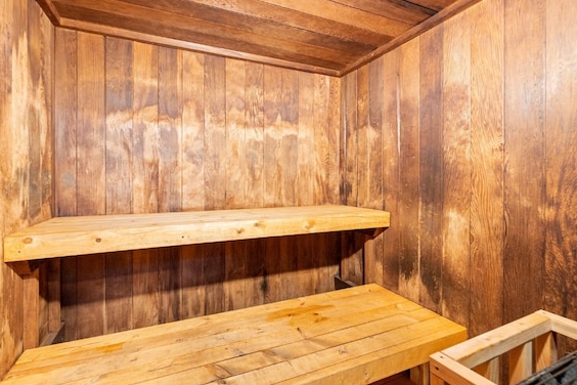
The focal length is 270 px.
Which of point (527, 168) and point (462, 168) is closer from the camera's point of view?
point (527, 168)

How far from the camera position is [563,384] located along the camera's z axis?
0.80m

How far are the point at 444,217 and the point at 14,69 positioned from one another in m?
1.94

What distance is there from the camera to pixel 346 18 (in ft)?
4.54

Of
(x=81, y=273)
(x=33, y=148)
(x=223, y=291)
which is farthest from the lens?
(x=223, y=291)

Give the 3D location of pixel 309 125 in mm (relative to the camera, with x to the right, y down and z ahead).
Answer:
(154, -500, 2008)

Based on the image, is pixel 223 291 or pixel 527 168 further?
pixel 223 291

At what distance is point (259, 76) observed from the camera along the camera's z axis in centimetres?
183

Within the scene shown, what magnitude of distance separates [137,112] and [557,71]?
189cm

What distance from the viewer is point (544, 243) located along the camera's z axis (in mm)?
999

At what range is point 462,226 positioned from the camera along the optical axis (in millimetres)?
1271

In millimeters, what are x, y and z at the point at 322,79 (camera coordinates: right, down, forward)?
(258, -860, 2046)

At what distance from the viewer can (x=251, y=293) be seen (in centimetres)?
186

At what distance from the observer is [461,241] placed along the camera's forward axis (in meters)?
1.28

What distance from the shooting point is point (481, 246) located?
47.2 inches

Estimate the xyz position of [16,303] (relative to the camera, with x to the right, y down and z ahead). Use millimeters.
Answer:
(-1066, 435, 1038)

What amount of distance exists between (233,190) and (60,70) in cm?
112

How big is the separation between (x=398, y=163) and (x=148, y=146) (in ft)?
4.79

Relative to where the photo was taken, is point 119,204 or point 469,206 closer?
point 469,206

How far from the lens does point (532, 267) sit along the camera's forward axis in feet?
3.41

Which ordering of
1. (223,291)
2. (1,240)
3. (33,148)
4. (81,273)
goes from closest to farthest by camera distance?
(1,240)
(33,148)
(81,273)
(223,291)

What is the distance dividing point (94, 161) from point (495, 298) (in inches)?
80.3
